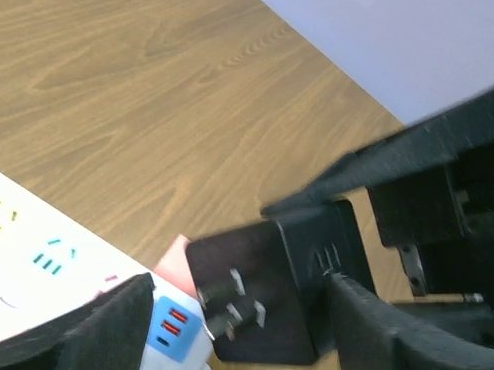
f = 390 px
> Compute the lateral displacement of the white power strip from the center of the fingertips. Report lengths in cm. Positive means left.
13.2
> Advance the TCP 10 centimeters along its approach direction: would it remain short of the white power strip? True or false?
False
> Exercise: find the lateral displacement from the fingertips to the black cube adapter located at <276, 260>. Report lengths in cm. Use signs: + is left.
-1.4
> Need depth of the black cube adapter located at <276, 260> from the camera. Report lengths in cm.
14.8
